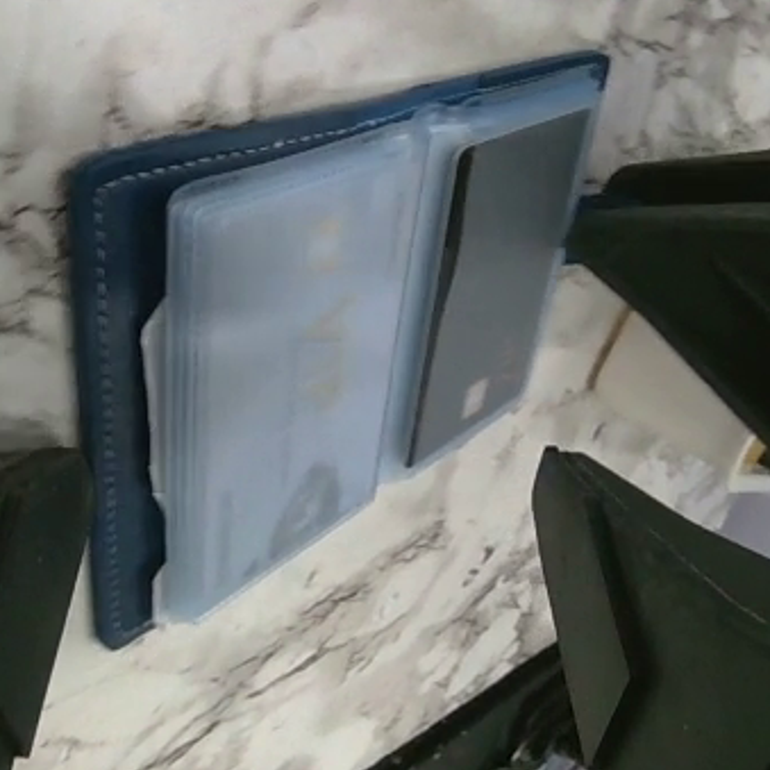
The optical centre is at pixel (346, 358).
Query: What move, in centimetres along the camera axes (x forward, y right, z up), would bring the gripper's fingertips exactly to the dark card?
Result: (5.2, 4.4, 6.0)
